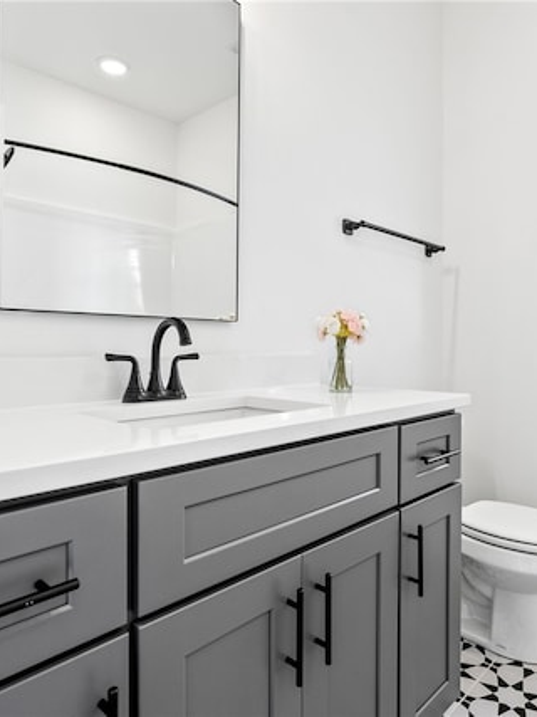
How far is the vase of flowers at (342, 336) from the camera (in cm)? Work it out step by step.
Opposite edges: (352, 310), (331, 391)
True size: about 26.2 cm
Size in the image = sqrt((352 - 331)^2 + (391 - 310)^2) = 84 px
Focal length: about 520 px
Distance = focal length * true size / size in the image = 520 * 26.2 / 84 = 162.2 cm
